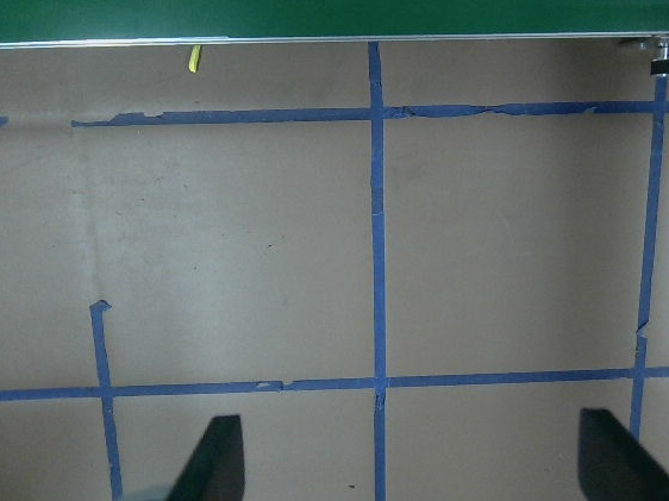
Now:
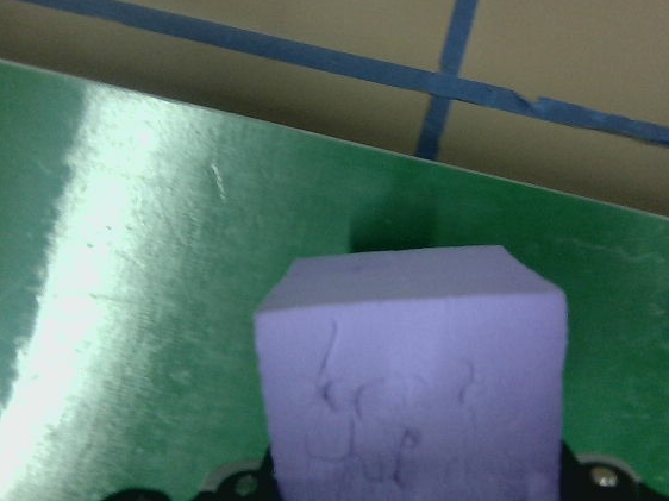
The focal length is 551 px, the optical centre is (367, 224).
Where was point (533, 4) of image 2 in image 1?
out of view
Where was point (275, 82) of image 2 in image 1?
out of view
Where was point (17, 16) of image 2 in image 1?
out of view
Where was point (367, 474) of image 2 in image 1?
out of view
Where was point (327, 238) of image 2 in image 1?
out of view
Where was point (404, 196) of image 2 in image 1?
out of view
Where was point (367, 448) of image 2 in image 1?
out of view
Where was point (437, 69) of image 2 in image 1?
out of view
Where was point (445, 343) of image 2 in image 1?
out of view
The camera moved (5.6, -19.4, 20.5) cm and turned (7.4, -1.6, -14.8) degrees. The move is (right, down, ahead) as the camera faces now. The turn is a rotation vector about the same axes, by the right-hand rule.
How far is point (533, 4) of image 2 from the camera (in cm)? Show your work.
In image 1: out of view, so can't triangulate
Depth: about 24.4 cm
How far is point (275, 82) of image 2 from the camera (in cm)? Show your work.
In image 1: out of view, so can't triangulate
Depth: about 24.9 cm
